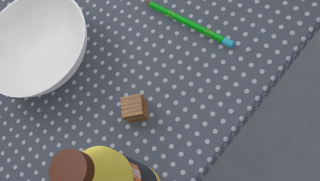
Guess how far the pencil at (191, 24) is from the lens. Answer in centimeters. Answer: 43.8 cm
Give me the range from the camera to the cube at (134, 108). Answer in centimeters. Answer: 40.1 cm
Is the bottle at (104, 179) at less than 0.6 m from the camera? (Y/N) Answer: Y
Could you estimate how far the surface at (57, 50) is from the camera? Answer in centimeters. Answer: 48.4 cm
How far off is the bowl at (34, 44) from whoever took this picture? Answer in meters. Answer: 0.496 m
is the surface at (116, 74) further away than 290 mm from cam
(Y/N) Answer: Y
